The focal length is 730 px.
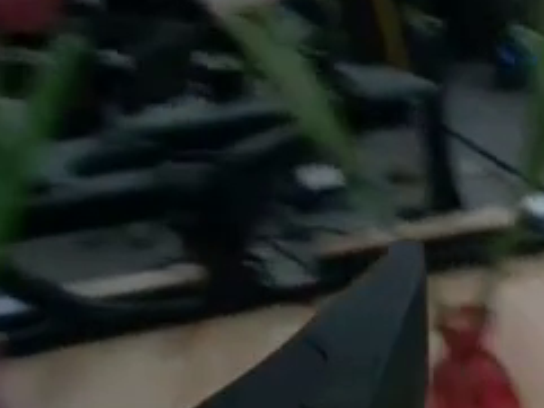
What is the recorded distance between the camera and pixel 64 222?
43.60 inches

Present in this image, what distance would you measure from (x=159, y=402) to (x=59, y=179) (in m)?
0.648

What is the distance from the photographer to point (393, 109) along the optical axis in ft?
3.609

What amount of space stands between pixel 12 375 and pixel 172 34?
337 millimetres

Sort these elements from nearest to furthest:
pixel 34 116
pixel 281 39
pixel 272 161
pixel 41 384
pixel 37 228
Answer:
1. pixel 281 39
2. pixel 34 116
3. pixel 41 384
4. pixel 272 161
5. pixel 37 228

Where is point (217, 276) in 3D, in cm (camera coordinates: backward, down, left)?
(-74.7, 6.9, 4.8)

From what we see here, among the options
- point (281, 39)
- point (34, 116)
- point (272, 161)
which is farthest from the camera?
point (272, 161)

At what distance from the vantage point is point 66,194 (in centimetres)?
110.5

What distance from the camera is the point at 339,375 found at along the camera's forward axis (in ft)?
0.217

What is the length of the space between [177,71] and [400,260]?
500 millimetres

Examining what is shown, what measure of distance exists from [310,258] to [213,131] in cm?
16.4

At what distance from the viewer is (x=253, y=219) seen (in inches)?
29.74

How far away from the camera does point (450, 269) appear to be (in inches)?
28.63

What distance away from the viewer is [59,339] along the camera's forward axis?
2.435ft

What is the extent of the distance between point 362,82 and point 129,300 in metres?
0.640

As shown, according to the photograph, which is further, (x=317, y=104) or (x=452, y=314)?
(x=452, y=314)

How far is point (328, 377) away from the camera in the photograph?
0.066 metres

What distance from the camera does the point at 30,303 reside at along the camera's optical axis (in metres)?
0.745

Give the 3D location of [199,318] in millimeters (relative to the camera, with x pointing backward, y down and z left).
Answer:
(-737, 108, 64)

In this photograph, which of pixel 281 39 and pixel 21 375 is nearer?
pixel 281 39

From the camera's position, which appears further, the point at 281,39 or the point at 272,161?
the point at 272,161

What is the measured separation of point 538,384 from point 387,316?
468 mm

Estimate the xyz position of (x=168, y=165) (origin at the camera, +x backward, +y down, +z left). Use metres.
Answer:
(-0.728, -0.038, 0.094)
